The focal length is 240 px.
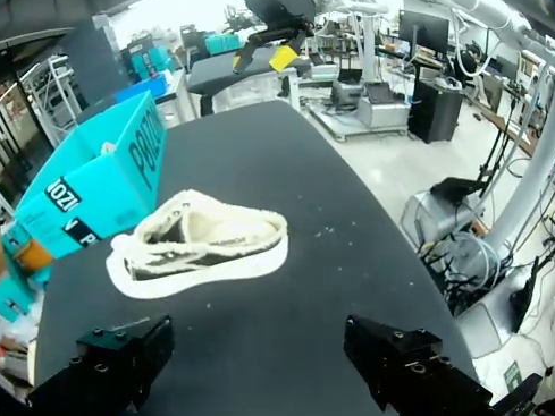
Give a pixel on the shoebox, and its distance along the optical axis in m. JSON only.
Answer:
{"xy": [104, 180], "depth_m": 0.311}

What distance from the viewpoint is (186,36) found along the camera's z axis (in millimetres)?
3595

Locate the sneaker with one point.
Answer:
(196, 242)

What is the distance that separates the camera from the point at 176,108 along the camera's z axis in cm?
122.0

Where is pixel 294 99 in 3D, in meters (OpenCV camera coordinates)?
(0.113, -0.671, 1.367)

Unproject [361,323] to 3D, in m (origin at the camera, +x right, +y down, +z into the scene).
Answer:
(0.037, 0.049, 0.091)

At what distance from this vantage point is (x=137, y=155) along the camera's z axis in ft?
1.261

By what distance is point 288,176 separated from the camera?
0.440 meters

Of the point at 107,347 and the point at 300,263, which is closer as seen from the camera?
the point at 107,347

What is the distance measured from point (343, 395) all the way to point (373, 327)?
18.0 centimetres

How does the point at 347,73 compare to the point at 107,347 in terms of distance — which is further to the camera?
the point at 347,73

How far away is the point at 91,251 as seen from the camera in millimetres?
361

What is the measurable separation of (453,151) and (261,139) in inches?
83.44

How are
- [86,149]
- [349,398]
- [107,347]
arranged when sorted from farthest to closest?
1. [86,149]
2. [349,398]
3. [107,347]

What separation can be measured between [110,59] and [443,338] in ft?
6.711

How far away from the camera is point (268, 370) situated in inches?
8.51

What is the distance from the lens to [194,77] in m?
1.263

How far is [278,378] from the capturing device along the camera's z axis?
0.685ft

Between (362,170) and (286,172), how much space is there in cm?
131.5
